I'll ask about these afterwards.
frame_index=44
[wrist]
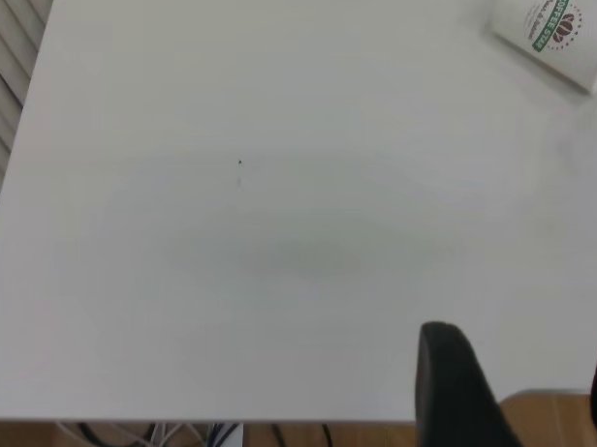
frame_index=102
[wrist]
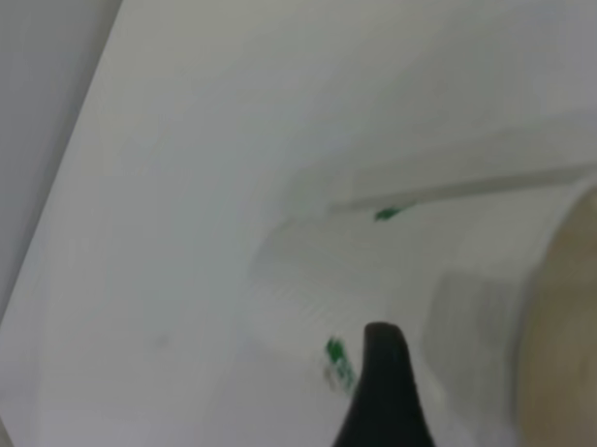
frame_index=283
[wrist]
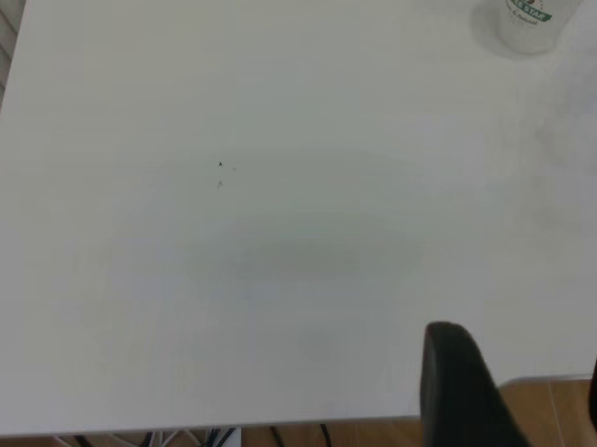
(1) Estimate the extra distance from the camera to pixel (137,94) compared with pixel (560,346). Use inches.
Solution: 4.9 inches.
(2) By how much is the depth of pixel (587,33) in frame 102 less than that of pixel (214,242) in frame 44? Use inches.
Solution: 12.5 inches.
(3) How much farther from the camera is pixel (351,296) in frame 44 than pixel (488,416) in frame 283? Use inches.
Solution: 15.8 inches.
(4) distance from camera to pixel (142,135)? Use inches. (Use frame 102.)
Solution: 14.4 inches.
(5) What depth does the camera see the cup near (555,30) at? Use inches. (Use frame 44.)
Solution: 21.8 inches.
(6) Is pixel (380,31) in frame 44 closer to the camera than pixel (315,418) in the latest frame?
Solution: No.
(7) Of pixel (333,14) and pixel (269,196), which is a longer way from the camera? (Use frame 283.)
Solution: Pixel (333,14).
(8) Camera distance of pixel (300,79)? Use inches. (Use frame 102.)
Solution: 11.0 inches.
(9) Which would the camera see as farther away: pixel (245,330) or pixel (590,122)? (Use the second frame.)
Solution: Pixel (245,330).
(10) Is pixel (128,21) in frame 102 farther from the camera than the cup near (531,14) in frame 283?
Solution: No.
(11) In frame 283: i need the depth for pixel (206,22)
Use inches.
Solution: 24.7 inches.
